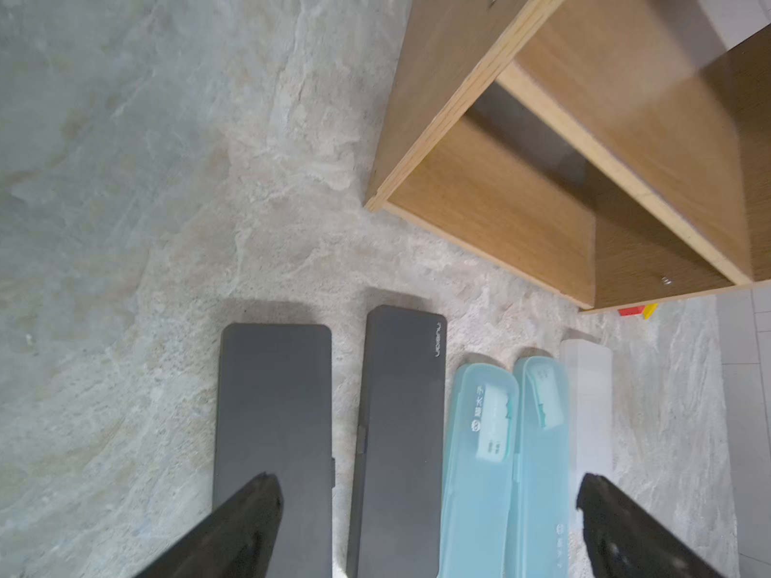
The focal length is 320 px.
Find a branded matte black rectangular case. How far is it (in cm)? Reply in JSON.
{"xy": [394, 534], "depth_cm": 23.8}
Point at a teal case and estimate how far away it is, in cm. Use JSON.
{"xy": [538, 514], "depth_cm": 32.3}
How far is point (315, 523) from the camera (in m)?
0.21
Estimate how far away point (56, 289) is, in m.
0.18
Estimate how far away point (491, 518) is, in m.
0.29
